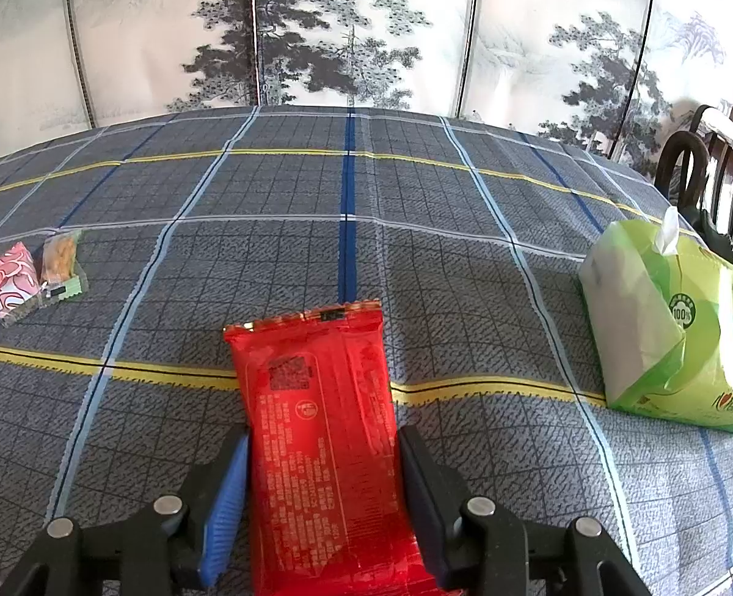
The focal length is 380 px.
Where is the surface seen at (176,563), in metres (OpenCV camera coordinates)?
(-0.036, 0.051, 0.052)

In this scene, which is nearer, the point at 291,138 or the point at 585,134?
the point at 291,138

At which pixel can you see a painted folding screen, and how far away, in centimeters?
[328,22], 66.2 centimeters

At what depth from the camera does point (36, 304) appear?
145mm

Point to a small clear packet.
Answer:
[60,263]

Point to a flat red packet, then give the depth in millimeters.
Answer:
(322, 400), 115 millimeters

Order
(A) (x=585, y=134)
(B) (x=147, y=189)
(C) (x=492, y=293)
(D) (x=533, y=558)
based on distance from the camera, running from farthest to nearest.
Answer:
(A) (x=585, y=134) → (B) (x=147, y=189) → (C) (x=492, y=293) → (D) (x=533, y=558)

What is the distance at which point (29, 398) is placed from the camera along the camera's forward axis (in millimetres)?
112

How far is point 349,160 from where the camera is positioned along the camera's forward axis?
283 millimetres

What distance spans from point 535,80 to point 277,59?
0.63 meters

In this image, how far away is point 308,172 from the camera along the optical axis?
26.3 cm

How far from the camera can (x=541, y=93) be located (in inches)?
31.75

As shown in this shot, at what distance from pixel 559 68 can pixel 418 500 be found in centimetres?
105.2

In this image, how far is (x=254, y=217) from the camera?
0.706 feet

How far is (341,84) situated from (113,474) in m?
0.88

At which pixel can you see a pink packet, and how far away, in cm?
(11,279), 13.4 cm

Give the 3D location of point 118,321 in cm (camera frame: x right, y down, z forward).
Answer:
(-11.7, 0.9, 14.9)

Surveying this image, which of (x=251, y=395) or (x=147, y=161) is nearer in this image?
(x=251, y=395)

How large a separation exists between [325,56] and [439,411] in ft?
2.75

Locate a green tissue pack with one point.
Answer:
[694, 340]

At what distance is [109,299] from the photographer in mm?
158

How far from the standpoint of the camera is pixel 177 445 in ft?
0.37
